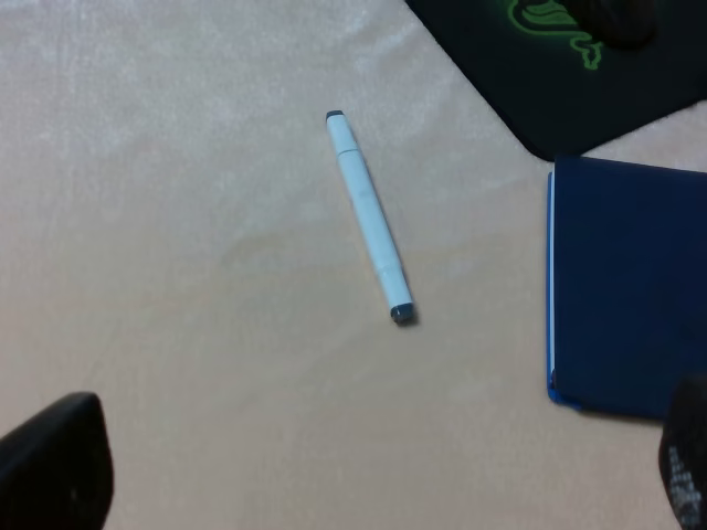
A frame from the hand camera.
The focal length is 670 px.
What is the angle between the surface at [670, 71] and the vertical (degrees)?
90
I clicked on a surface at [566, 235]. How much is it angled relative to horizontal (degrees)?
3
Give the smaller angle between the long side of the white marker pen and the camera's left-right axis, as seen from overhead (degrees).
74
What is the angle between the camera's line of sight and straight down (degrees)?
30
